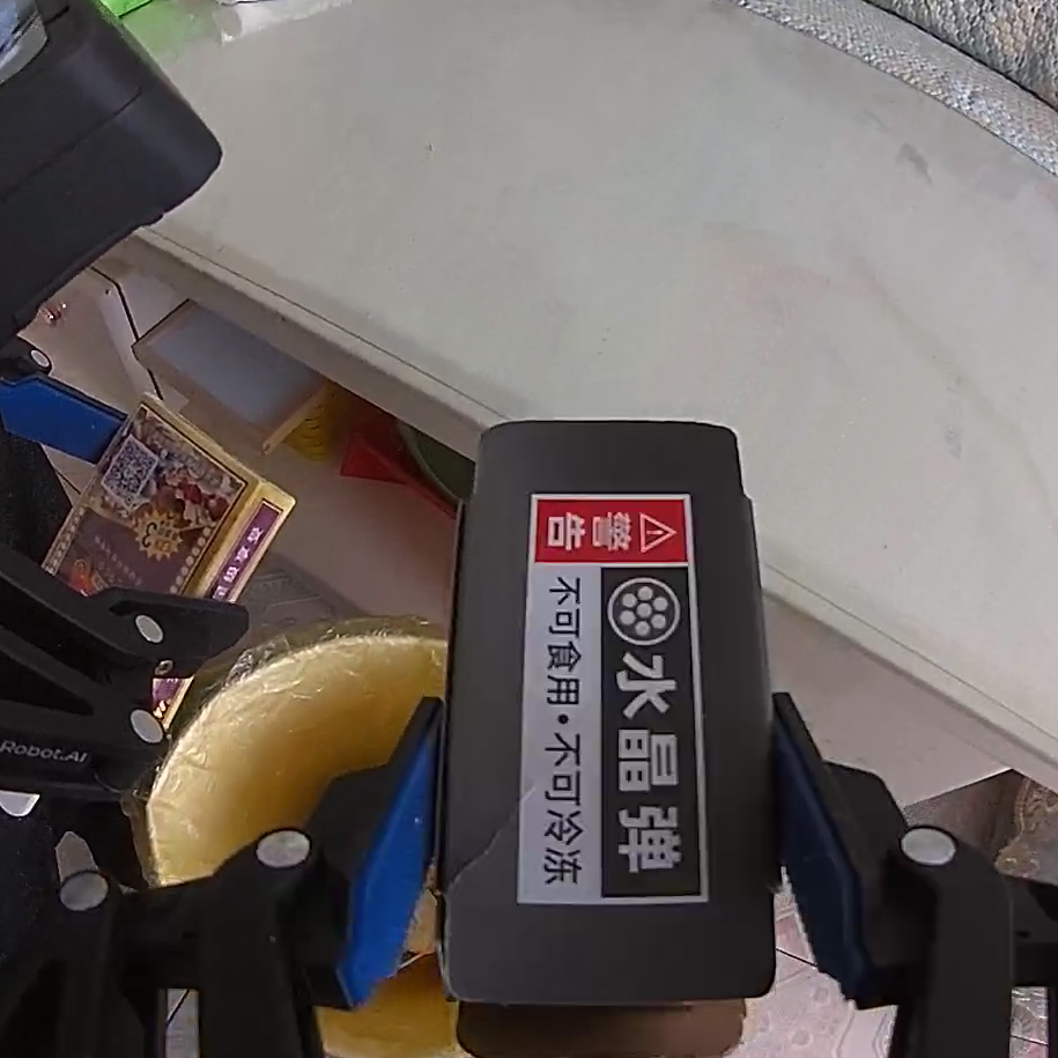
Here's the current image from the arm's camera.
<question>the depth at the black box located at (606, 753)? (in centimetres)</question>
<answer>10.2</answer>
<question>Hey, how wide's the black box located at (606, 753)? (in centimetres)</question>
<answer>4.9</answer>
